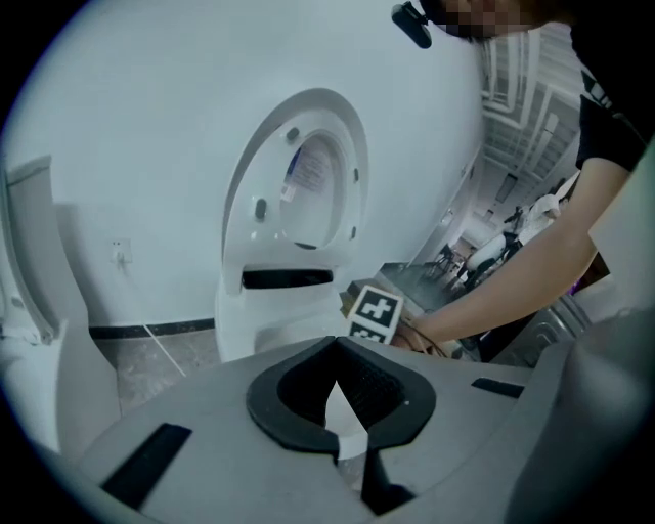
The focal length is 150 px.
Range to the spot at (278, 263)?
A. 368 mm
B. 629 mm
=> A
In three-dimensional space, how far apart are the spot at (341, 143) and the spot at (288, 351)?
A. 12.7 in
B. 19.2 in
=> B
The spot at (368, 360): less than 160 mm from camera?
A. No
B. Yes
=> B
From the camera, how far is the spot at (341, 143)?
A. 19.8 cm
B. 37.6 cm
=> B
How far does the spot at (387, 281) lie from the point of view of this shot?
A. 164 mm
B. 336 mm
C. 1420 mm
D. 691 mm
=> C
